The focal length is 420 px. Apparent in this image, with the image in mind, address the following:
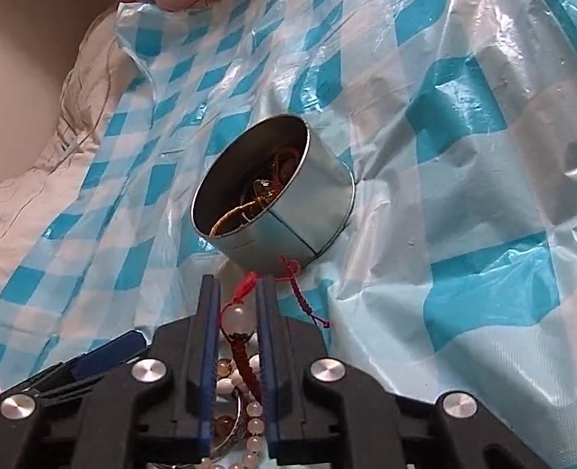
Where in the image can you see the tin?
(276, 199)

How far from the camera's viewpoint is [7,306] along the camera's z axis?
42.6 centimetres

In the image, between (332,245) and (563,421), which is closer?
(563,421)

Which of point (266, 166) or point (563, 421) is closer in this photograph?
point (563, 421)

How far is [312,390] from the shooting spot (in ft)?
0.267

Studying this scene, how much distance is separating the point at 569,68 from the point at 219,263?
0.253 metres

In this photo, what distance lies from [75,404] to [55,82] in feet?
3.768

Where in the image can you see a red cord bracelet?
(300, 285)

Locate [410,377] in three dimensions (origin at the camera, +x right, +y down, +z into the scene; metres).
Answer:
(0.046, 0.054, 0.148)

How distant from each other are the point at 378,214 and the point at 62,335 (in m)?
0.345

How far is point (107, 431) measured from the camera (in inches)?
2.46

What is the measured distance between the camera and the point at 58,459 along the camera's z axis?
0.065 m

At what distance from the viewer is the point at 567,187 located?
15.1 cm

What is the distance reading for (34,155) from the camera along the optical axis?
88.0 cm

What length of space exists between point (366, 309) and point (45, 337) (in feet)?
1.214

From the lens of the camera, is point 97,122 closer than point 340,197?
No

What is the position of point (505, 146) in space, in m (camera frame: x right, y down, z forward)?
(0.104, -0.039, 0.180)

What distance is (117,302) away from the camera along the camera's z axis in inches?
15.18

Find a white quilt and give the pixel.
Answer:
[16,227]

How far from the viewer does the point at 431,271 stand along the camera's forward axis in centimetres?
18.7
